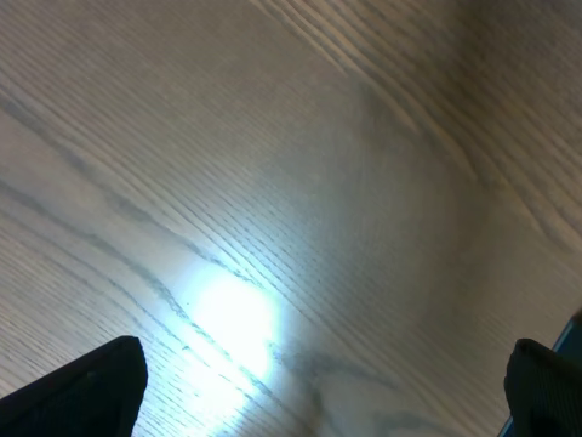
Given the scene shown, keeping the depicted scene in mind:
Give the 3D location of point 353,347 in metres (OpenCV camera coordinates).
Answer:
(0.055, 0.112, 0.339)

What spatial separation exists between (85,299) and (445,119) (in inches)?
13.44

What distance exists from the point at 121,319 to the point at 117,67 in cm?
21.2

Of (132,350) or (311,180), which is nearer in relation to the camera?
(132,350)

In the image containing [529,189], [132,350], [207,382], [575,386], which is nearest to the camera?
[575,386]

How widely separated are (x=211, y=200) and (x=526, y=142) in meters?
0.266

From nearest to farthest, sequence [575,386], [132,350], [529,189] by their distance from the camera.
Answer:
[575,386], [132,350], [529,189]

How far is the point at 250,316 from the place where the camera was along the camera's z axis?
13.50 inches

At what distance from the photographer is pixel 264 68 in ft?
1.053

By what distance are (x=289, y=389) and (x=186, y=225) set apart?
16.8 centimetres

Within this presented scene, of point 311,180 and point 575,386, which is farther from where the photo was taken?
point 311,180

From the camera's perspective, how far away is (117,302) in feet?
1.152

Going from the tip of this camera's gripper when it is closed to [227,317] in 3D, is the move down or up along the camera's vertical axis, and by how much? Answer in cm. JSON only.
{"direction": "down", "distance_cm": 5.1}

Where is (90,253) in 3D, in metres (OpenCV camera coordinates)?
(-0.170, 0.029, 0.348)

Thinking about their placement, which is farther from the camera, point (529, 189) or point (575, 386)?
point (529, 189)

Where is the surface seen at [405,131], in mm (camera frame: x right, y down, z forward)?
(94, -71, 317)

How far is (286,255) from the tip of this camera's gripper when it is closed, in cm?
24.0

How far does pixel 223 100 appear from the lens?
326mm

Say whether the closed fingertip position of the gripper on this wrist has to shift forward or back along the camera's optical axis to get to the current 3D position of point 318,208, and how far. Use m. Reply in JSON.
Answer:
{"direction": "forward", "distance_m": 0.234}

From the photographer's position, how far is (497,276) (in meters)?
0.323

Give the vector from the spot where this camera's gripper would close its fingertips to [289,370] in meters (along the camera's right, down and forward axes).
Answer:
(-0.008, 0.099, 0.250)

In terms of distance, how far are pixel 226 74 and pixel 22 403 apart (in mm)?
297

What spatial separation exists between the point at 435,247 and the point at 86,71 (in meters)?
0.322

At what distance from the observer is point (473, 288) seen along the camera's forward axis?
325 mm

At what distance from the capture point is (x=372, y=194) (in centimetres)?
32.4

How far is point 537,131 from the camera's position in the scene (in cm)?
30.8

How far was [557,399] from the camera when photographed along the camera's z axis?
0.234 feet
